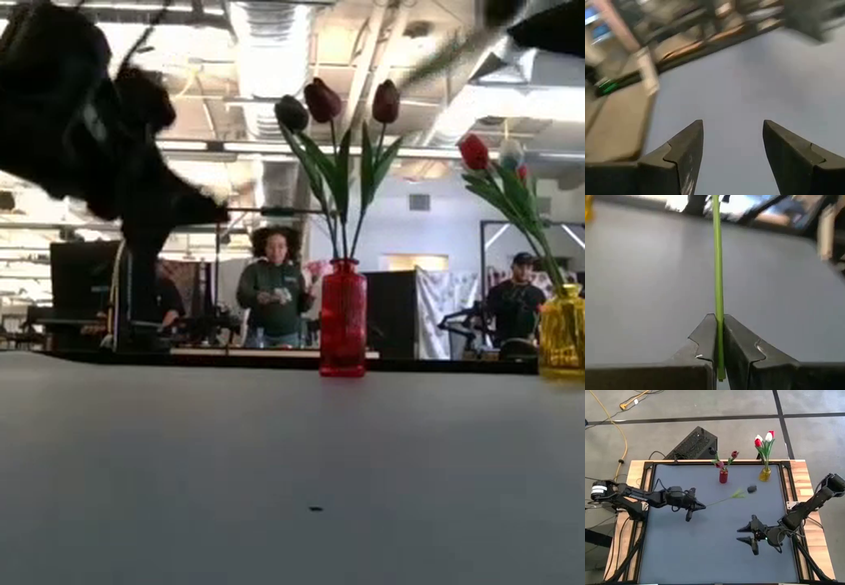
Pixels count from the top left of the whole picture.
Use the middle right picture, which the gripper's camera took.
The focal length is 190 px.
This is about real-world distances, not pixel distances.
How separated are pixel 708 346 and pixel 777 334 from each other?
24.2 centimetres

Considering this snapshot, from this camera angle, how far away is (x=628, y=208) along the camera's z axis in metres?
0.481

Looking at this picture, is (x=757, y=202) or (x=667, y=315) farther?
(x=757, y=202)

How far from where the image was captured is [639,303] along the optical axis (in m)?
0.263

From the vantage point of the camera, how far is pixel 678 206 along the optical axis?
529mm

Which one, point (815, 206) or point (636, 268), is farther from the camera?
point (815, 206)

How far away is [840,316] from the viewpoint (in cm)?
35.8

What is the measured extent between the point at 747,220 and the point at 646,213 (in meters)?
0.288

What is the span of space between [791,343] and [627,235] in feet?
1.183

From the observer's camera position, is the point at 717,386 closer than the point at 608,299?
Yes

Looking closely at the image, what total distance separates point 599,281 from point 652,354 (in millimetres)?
146

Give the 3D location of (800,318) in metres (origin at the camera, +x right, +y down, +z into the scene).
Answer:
(0.139, 0.043, 0.326)

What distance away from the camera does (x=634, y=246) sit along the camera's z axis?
36.2 cm

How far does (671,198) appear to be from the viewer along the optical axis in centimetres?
55.1

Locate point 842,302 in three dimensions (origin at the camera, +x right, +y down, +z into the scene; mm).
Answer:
(251, 20, 396)

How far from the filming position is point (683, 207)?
53.2 centimetres

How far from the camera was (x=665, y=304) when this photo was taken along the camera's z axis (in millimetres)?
275

